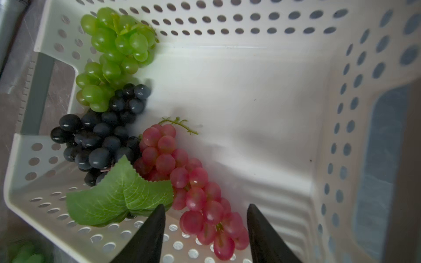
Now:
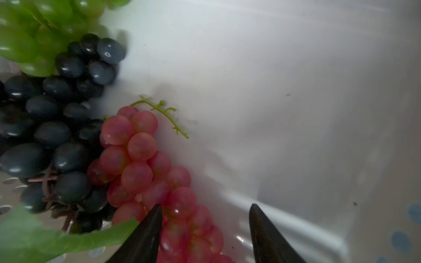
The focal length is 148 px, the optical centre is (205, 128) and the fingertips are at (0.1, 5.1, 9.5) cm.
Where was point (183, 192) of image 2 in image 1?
[199, 170]
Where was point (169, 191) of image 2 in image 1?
[187, 173]
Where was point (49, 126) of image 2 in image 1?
[110, 138]
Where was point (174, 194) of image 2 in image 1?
[192, 171]
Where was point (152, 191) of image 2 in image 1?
[177, 173]
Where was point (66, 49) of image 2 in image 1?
[114, 94]
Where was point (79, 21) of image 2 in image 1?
[123, 77]
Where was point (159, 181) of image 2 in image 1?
[180, 167]
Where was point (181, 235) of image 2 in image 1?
[200, 198]
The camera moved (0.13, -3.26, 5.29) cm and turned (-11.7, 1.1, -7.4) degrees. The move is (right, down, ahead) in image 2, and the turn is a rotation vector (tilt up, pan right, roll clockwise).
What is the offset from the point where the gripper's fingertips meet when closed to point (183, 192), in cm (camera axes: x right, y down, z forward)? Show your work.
In image 1: (199, 170)
Lens distortion: small
Without the rotation = (199, 170) rotated by (11.7, -1.1, 7.4) degrees = (193, 138)
Disparity in y = 138 - 192 = -54 px
Pixels from centre = 138 - 128 = 10 px
Depth = (focal length * move down - pixels from centre * move ahead) / disparity = (148 * (-3.26) - 10 * 5.29) / (-54) = (-482.48 - 52.9) / (-54) = -535.38 / (-54) = 9.9 cm
Right of the camera ≈ -1.5 cm
Down from the camera ≈ 4.0 cm
From the fingertips = (right, down, depth) - fingertips = (-1.5, 4.0, 9.9) - (0.1, 5.1, 9.5) = (-1.6, -1.1, 0.4) cm
Is that point where the fingertips would close? maybe
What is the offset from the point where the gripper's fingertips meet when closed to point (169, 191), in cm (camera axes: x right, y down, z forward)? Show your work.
In image 1: (187, 173)
Lens distortion: small
Without the rotation = (187, 173) rotated by (11.7, -1.1, 7.4) degrees = (181, 139)
Disparity in y = 139 - 191 = -52 px
Pixels from centre = 139 - 128 = 11 px
Depth = (focal length * move down - pixels from centre * move ahead) / disparity = (148 * (-3.26) - 11 * 5.29) / (-52) = (-482.48 - 58.19) / (-52) = -540.67 / (-52) = 10.4 cm
Right of the camera ≈ -2.6 cm
Down from the camera ≈ 4.1 cm
From the fingertips = (right, down, depth) - fingertips = (-2.6, 4.1, 10.4) - (0.1, 5.1, 9.5) = (-2.7, -1.0, 0.9) cm
Is that point where the fingertips would close? maybe
